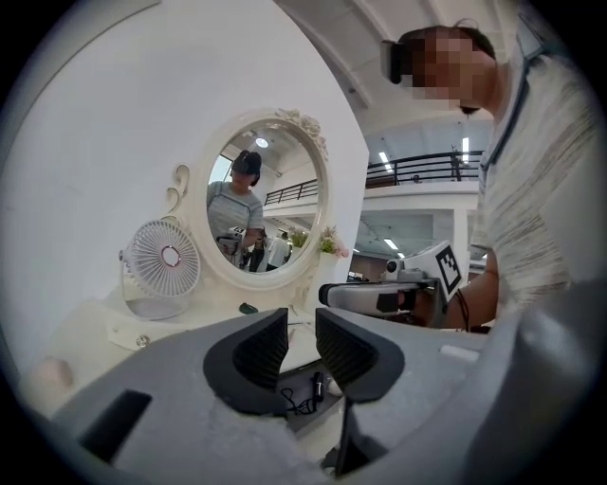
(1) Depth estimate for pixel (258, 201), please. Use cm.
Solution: 49.3 cm
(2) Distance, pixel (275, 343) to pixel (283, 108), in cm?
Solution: 66.0 cm
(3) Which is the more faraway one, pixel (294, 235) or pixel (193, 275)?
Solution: Pixel (294, 235)
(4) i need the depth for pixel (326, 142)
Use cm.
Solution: 60.5 cm
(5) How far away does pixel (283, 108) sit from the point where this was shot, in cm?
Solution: 42.4 cm
